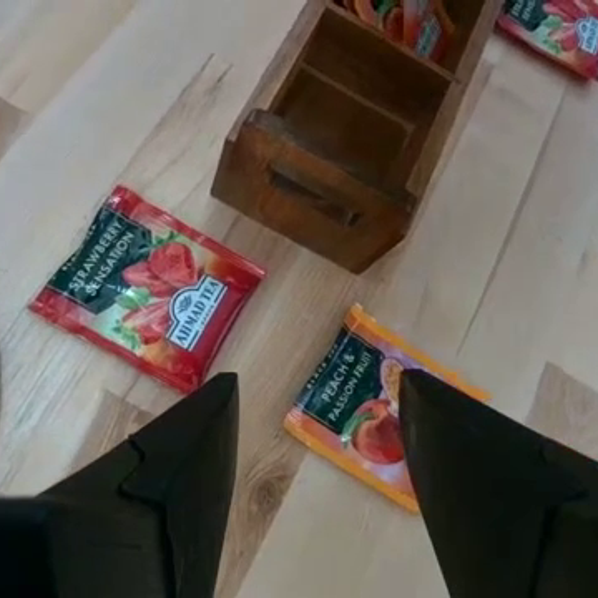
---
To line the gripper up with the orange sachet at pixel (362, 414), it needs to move 28 millimetres right.
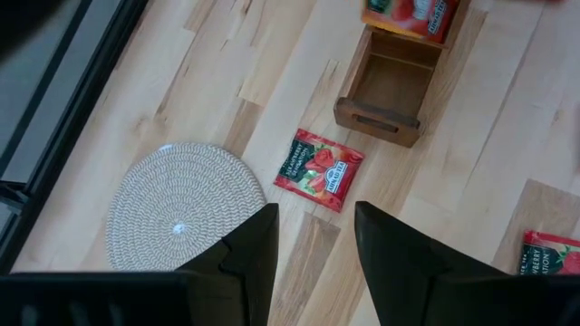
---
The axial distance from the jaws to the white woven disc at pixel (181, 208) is 193 millimetres.
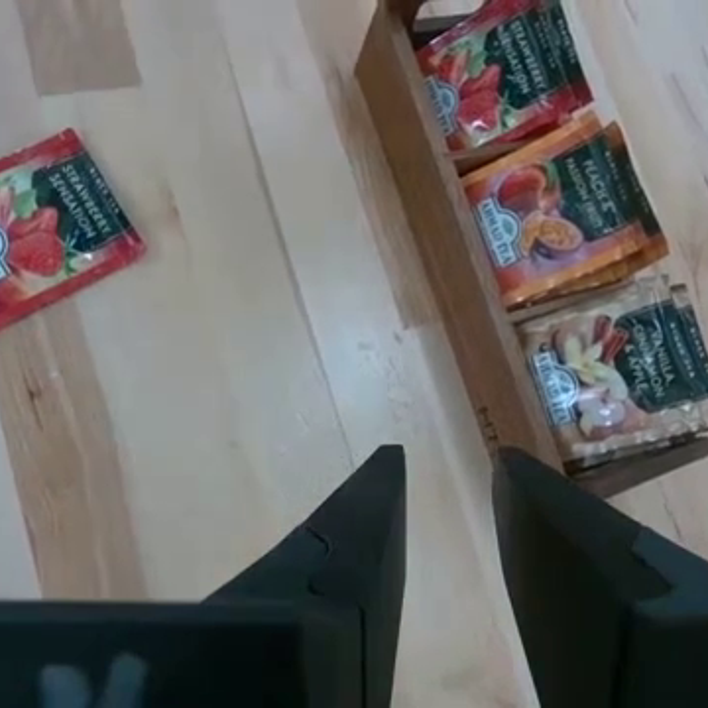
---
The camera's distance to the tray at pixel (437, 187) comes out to 289 millimetres.
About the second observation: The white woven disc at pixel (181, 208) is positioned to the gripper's left.
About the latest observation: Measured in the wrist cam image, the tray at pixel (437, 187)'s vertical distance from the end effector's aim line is 26 millimetres up.
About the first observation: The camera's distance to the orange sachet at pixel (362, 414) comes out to 231 millimetres.
